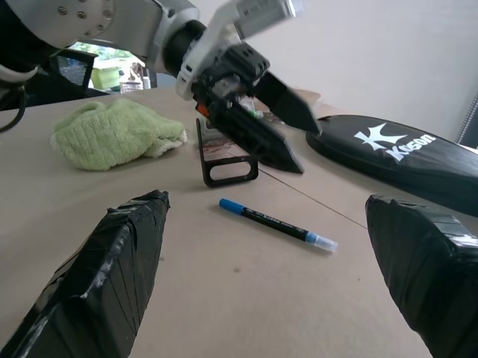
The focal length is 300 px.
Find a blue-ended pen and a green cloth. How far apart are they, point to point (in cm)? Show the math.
Blue-ended pen: at (297, 233), depth ≈ 28.6 cm
Green cloth: at (101, 136), depth ≈ 38.6 cm
Offset across the image ≈ 26.0 cm
Depth offset = 38.6 - 28.6 = 10.0 cm
Straight-line distance = √(offset across the image² + depth offset²) = √(26.0² + 10.0²) = 27.9 cm
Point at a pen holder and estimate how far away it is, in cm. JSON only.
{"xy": [218, 151], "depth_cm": 38.1}
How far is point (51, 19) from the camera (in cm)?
20.7
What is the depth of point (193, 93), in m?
0.235
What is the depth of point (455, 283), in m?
0.060
